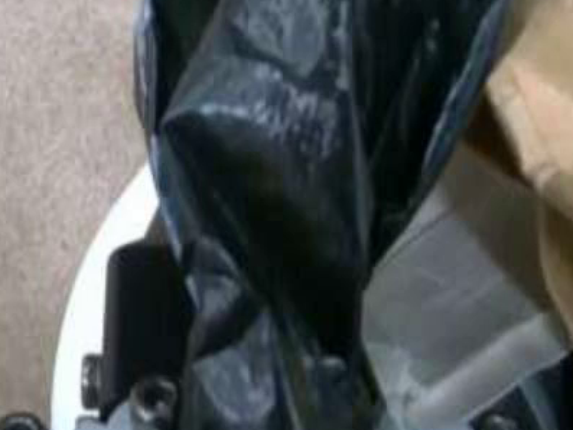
- Check which of the surface at <31, 158> and the surface at <220, 199> is farther from the camera.
- It's the surface at <31, 158>.
- What distance separates the surface at <64, 211> from the camera?
- About 59.9cm from the camera.
- checking depth order, the surface at <279, 312> or the surface at <557, 182> nearer the camera?
- The surface at <279, 312>, I think.
- Give the depth of the surface at <31, 217> relative to the camera.
- 58.3cm or so.
- Let me know the depth of the surface at <32, 394>.
- Its depth is about 50.8cm.
- How far does the surface at <64, 211> sit from the surface at <31, 217>?
- My estimate is 3.0cm.
- how far the surface at <31, 158> from the surface at <279, 312>
- approx 56.7cm
